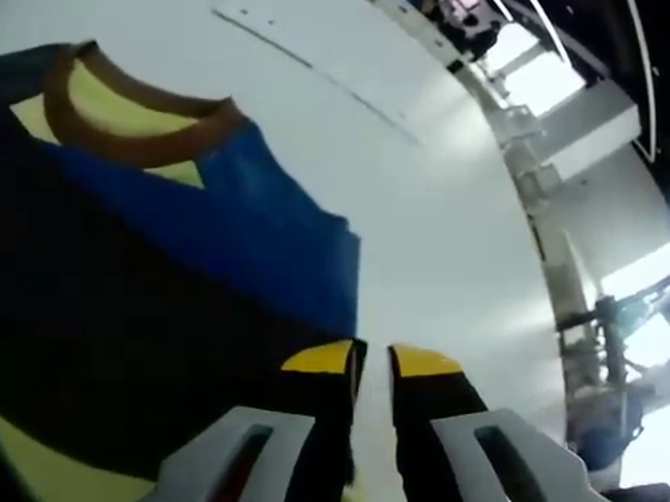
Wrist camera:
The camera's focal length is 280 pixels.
Compute the depth of the dark blue garment seen at <185, 260> in camera coordinates. A rough figure will do.
Answer:
5 in.
Which is farther out, pixel <602, 317> or pixel <268, 356>?
Answer:
Pixel <602, 317>.
Pixel <416, 28> — depth? A rough figure will do.
Answer:
60 in.
How far is pixel <549, 31> from where the picture was taken? A rough figure will do.
Answer:
114 in.
